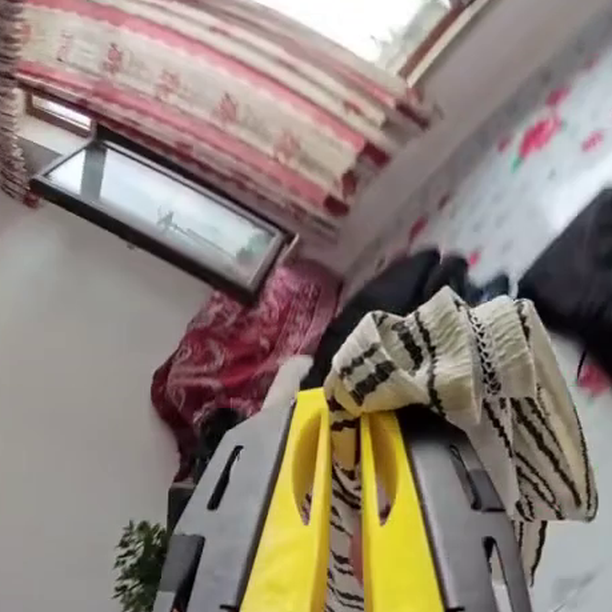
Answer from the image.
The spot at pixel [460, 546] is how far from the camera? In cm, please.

approx. 5.8 cm

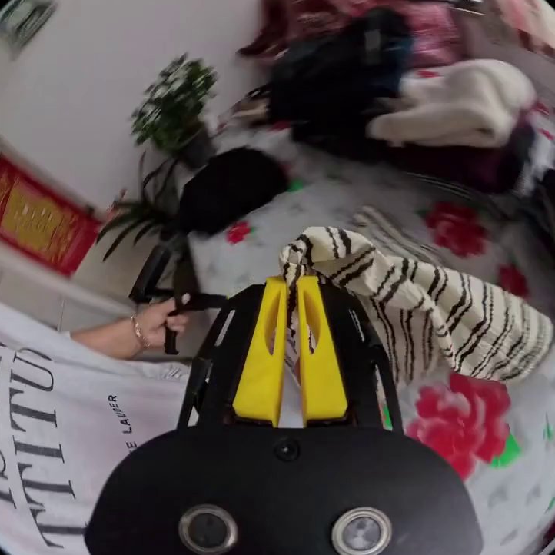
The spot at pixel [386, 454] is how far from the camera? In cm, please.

approx. 3.9 cm

